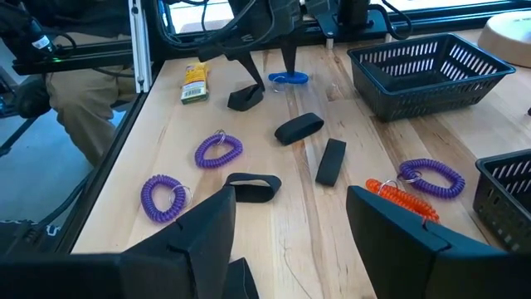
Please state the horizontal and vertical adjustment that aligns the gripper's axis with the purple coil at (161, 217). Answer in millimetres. Go 114 mm left and 93 mm down.
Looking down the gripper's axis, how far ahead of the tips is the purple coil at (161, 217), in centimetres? 11.8 cm from the fingertips.
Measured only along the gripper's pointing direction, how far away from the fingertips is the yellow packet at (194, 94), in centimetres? I'd say 29.5 cm.
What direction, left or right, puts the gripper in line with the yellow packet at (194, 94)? Going by the photo, left.
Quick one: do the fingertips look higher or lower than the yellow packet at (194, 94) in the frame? In the frame, the fingertips appear lower than the yellow packet at (194, 94).
